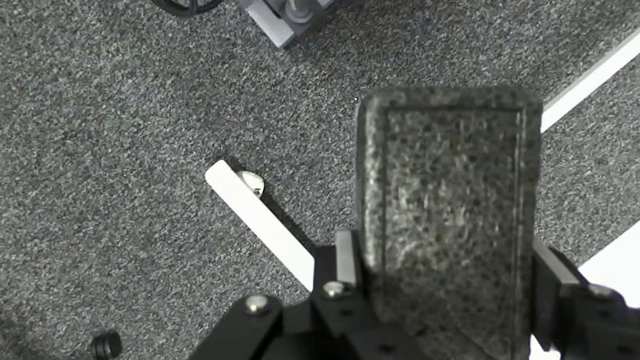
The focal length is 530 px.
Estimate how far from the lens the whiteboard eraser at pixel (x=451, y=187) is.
14.2 cm.
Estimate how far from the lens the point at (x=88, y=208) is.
122.9 cm.
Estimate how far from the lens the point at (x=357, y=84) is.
114.5 cm.
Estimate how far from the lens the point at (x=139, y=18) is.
116.1 cm.
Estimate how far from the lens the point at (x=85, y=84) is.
118.9 cm.
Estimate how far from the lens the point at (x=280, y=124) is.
117.4 cm.
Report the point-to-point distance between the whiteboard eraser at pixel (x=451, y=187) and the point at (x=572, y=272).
3.9 cm.
